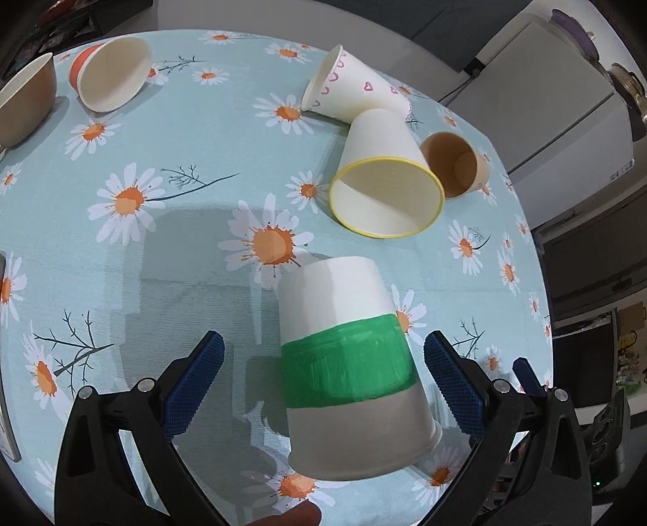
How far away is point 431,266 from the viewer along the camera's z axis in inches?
8.04

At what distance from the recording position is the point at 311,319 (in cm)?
9.7

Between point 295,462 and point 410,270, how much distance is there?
0.159 metres

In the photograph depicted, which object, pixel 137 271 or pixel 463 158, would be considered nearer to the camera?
pixel 137 271

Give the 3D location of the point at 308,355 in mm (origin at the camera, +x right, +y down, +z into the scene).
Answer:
(-5, 35, 91)

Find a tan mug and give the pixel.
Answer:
(24, 105)

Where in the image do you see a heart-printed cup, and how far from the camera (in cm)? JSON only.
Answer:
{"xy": [356, 93], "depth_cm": 17.3}

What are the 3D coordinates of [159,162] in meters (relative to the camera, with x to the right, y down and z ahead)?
(-0.116, -0.072, 0.139)

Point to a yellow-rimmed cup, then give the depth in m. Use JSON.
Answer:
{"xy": [384, 182], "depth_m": 0.168}

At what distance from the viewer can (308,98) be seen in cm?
20.4

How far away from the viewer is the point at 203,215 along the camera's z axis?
0.466 feet

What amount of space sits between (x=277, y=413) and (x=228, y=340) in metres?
0.050

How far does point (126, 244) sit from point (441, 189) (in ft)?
0.639

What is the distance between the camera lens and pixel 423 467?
14.0cm

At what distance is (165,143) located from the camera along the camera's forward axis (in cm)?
14.5

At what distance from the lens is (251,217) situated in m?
0.155

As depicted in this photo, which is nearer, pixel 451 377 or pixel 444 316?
pixel 451 377

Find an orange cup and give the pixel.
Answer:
[109, 75]

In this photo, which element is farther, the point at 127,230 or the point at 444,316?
the point at 444,316

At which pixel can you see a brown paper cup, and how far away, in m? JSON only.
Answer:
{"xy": [457, 166], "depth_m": 0.229}

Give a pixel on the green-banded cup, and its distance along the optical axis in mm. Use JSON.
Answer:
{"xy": [348, 364], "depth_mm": 85}

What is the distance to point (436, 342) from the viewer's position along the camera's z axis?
0.097m

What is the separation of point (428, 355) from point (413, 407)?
0.032m
